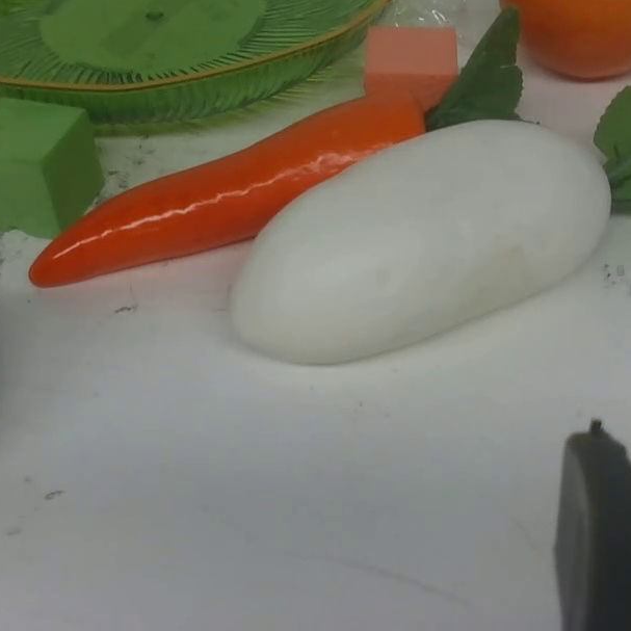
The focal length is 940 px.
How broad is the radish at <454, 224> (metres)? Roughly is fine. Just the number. 0.06
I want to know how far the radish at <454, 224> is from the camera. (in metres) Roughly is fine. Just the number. 0.28
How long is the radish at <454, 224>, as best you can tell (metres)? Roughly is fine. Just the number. 0.13
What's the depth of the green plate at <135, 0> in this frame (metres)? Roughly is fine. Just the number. 0.47
